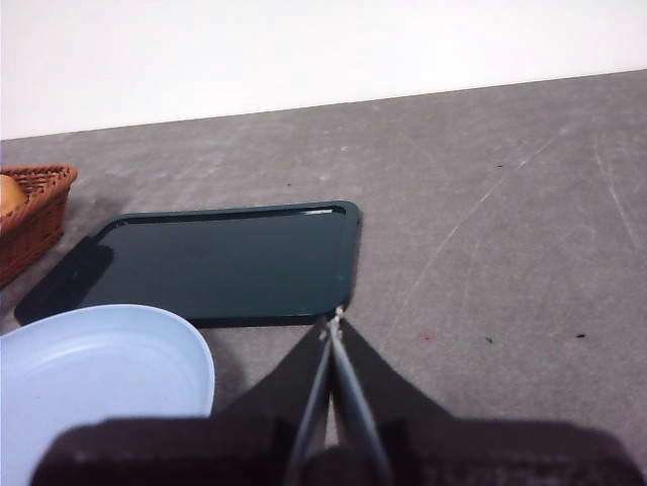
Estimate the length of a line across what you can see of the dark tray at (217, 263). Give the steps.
Actual size ~ 27.5 cm
Edges: (42, 278), (357, 261)
Size in pixels = sqrt((357 - 42)**2 + (278 - 261)**2) = 315 px
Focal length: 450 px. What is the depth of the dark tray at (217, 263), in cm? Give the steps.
Distance from the camera = focal length * actual size / size in pixels = 450 * 27.5 / 315 = 39.3 cm
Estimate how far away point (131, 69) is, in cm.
73.9
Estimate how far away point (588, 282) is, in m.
0.311
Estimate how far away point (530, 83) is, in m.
0.689
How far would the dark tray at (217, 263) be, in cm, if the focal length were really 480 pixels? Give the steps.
Distance from the camera = focal length * actual size / size in pixels = 480 * 27.5 / 315 = 41.9 cm
